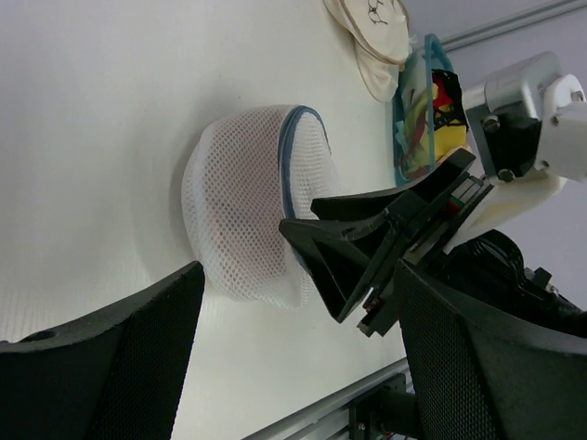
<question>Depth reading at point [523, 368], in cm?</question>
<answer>Measured from the camera, point [523, 368] is 6.1 cm away.</answer>
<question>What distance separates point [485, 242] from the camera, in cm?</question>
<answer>Point [485, 242] appears at a camera distance of 18.9 cm.</answer>
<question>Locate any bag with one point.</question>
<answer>[243, 215]</answer>
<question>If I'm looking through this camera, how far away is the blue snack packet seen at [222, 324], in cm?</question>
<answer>I can't tell, because I don't see any blue snack packet.</answer>
